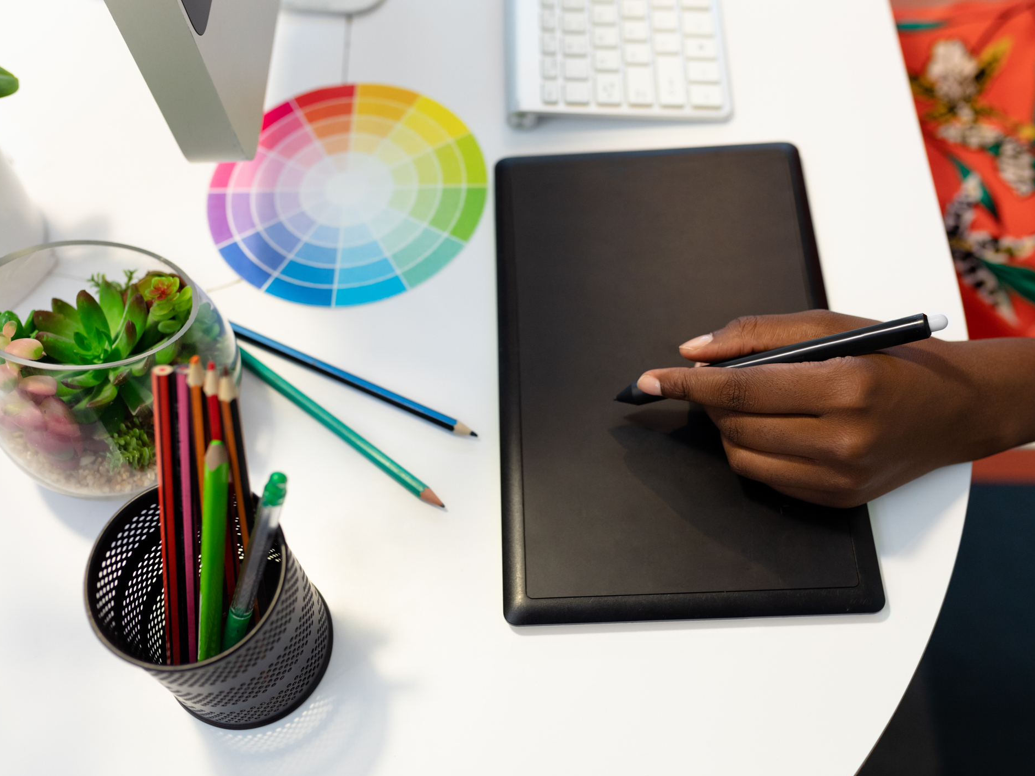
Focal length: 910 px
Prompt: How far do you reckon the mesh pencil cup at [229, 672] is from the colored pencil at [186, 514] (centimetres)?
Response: Just about 6.5 cm.

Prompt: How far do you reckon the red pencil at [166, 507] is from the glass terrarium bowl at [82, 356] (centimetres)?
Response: Just about 13.1 cm.

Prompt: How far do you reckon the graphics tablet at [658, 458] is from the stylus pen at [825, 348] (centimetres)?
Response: Just about 10.2 cm.

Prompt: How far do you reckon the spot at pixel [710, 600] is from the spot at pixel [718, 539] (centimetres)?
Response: Just about 3.2 cm.

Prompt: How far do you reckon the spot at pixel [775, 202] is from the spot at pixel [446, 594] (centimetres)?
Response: Just about 31.6 cm.

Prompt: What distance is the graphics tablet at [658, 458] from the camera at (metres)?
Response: Roughly 0.486 m from the viewpoint.

